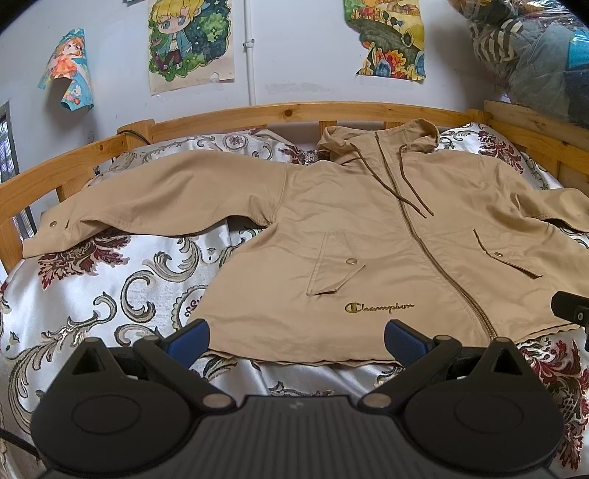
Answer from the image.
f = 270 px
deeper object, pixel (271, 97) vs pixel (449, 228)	Pixel (271, 97).
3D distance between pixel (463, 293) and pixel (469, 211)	27.7 cm.
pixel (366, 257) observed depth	37.2 cm.
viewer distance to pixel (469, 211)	46.1 cm.
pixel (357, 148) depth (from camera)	58.1 cm.
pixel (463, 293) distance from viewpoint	26.9 cm.
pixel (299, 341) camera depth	24.3 cm.
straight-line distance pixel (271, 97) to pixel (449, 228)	59.4 cm.
